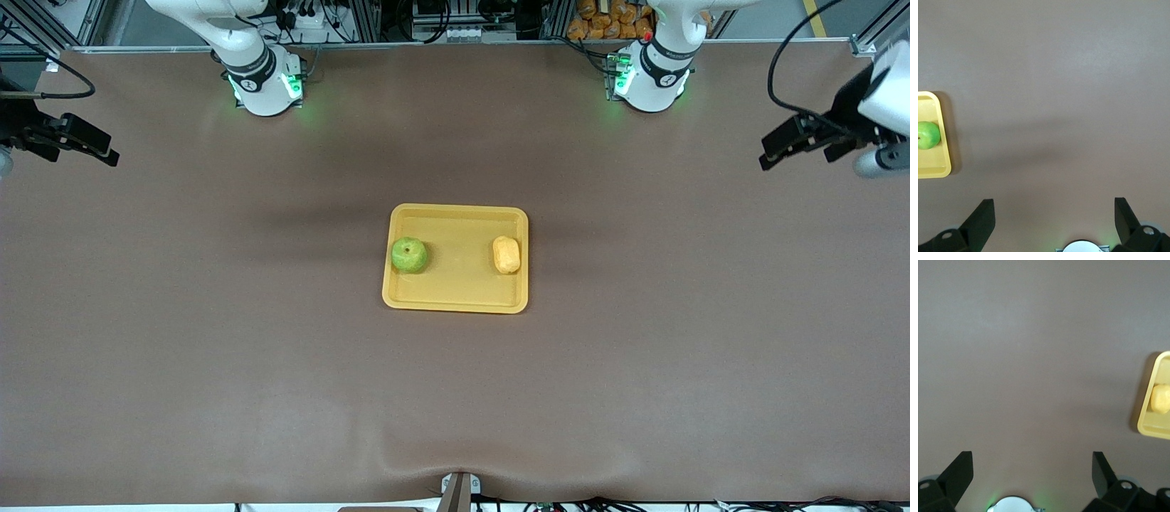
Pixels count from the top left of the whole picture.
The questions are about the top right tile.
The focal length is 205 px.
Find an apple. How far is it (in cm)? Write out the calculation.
Position in the image: (922, 135)
Opposite edges: (923, 121), (923, 149)
Apparent span = 149 - 121 = 28 px
Real span: about 8.1 cm
Distance from the camera = focal length * real span / apparent span = 205 * 8.1 / 28 = 59.3 cm
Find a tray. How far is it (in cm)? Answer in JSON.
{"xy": [919, 161], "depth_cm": 63.9}
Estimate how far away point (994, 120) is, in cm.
61.4
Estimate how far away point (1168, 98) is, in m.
0.586
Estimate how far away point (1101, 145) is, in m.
0.621
